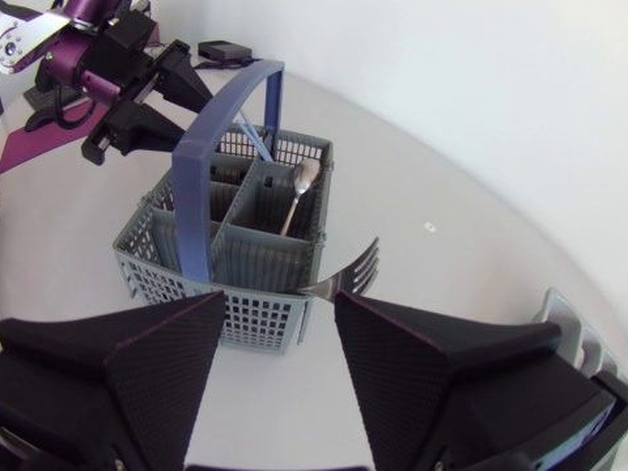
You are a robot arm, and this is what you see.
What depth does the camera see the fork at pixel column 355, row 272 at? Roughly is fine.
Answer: About 17 centimeters.
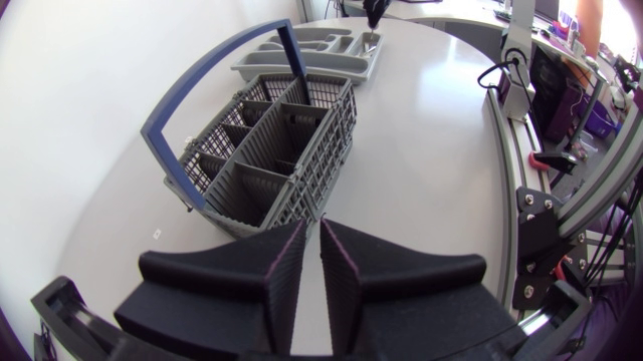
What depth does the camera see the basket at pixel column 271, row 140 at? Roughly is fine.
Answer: About 28 centimeters.
